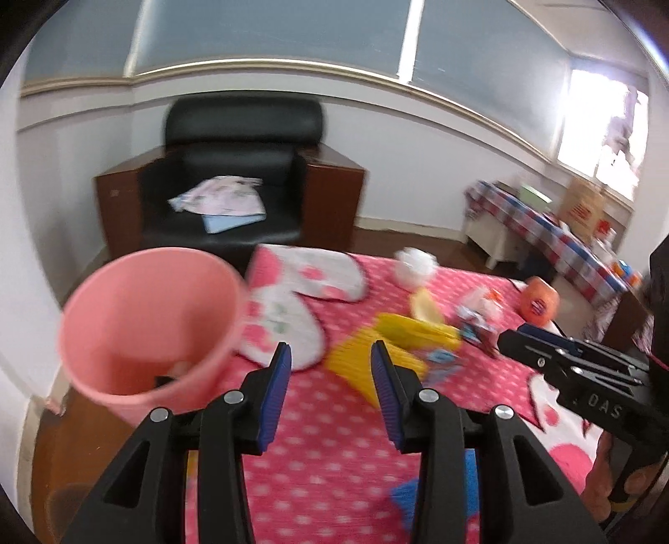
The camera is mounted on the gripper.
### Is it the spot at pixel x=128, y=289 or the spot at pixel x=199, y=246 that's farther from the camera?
The spot at pixel x=199, y=246.

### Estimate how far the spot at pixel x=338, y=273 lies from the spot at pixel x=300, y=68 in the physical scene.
About 125.3 cm.

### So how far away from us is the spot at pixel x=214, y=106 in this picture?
About 92.1 cm.

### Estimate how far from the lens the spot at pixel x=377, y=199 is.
About 160.7 cm.

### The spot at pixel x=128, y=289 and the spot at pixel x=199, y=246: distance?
About 45.8 cm.

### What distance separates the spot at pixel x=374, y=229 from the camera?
About 174.3 cm.

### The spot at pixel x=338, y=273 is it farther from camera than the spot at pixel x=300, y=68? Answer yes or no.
No.

